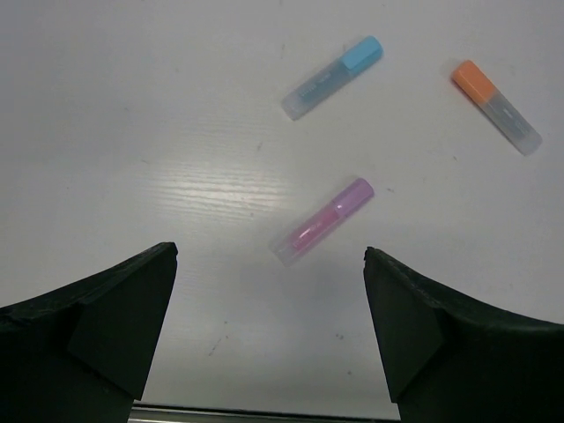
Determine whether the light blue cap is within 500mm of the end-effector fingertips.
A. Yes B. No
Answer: A
